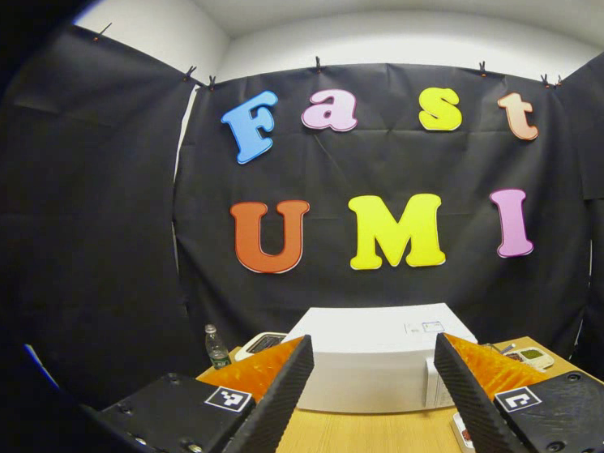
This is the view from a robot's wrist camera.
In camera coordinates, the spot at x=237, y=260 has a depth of 1.017 m.
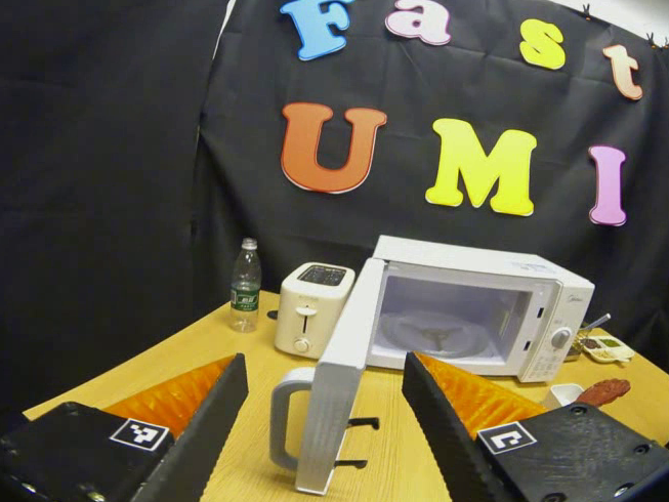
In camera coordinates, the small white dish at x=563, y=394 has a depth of 0.419 m.
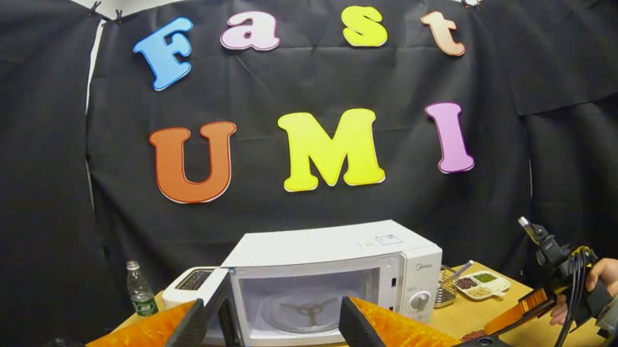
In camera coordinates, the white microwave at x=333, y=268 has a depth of 0.441 m.
